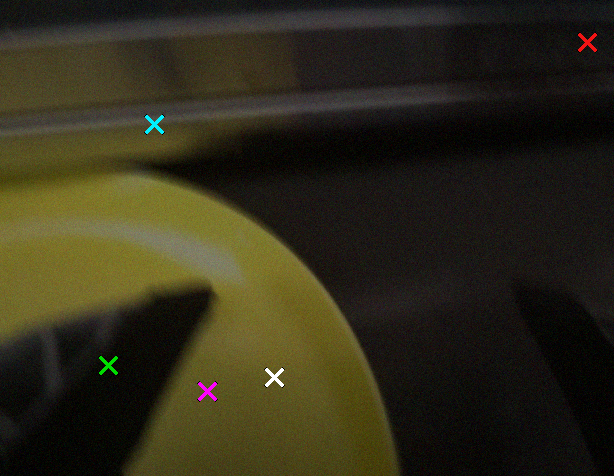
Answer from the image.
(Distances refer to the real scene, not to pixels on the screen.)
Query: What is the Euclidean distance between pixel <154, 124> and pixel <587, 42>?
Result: 11.7 cm
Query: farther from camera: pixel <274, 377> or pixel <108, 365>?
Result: pixel <274, 377>
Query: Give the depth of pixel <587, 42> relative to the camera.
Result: 12.4 cm
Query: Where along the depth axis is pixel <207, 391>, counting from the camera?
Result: 14.0 cm
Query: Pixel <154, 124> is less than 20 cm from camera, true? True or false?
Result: true
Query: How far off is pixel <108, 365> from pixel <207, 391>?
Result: 5.3 cm
